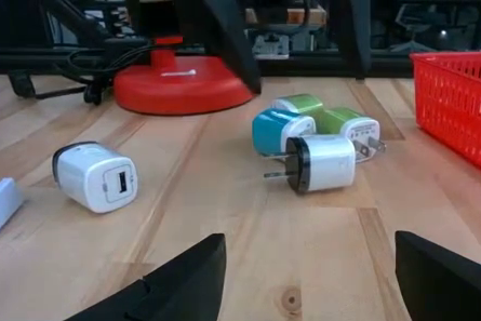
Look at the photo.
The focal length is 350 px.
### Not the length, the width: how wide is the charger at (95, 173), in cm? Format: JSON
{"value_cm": 3.2}

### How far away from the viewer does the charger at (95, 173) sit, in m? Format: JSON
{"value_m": 0.176}

